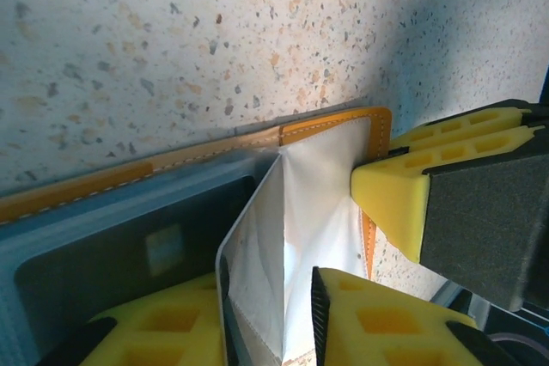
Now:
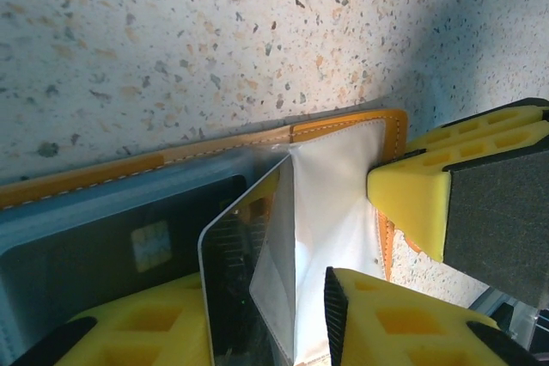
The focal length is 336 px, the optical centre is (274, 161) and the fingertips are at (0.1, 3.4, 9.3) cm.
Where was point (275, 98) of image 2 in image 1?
[223, 103]
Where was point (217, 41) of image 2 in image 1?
[147, 38]
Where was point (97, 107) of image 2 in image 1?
out of view
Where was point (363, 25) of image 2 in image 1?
[324, 18]
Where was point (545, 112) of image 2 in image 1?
[524, 114]
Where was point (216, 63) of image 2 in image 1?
[148, 64]
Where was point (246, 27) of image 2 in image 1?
[183, 20]
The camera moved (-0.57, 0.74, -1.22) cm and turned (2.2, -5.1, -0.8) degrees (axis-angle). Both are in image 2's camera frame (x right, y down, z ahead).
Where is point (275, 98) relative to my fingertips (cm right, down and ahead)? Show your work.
Match in image 1: (223, 103)
Lens distortion: small
Corrected for the turn = (223, 103) rotated by (-2.2, 5.1, 0.8) degrees = (254, 116)
Disparity in x = 254 - 275 = -21 px
Pixels from centre = 254 - 274 = -20 px
Depth = (focal length * move right - pixels from centre * move ahead) / disparity = (336 * (-0.57) - (-20) * (-1.22)) / (-21) = (-191.52 - 24.4) / (-21) = -215.92 / (-21) = 10.3 cm
Right of the camera = (x - centre x) * depth / focal length = (275 - 274) * 10.3 / 336 = 0.0 cm
Down from the camera = (y - centre y) * depth / focal length = (98 - 161) * 10.3 / 336 = -1.9 cm
From the fingertips = (right, down, depth) - fingertips = (0.0, -1.9, 10.3) - (0.1, 3.4, 9.3) = (-0.1, -5.3, 1.0) cm
Between the fingers? no
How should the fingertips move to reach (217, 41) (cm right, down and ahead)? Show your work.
Match in image 1: (147, 38)
Lens distortion: small
Corrected for the turn = (147, 38) rotated by (-2.2, 5.1, 0.8) degrees = (183, 54)
Disparity in x = 183 - 217 = -34 px
Pixels from centre = 183 - 274 = -91 px
Depth = (focal length * move right - pixels from centre * move ahead) / disparity = (336 * (-0.57) - (-91) * (-1.22)) / (-34) = (-191.52 - 111.02) / (-34) = -302.54 / (-34) = 8.9 cm
Right of the camera = (x - centre x) * depth / focal length = (217 - 274) * 8.9 / 336 = -1.5 cm
Down from the camera = (y - centre y) * depth / focal length = (41 - 161) * 8.9 / 336 = -3.2 cm
From the fingertips = (right, down, depth) - fingertips = (-1.5, -3.2, 8.9) - (0.1, 3.4, 9.3) = (-1.6, -6.6, -0.4) cm
Between the fingers? no
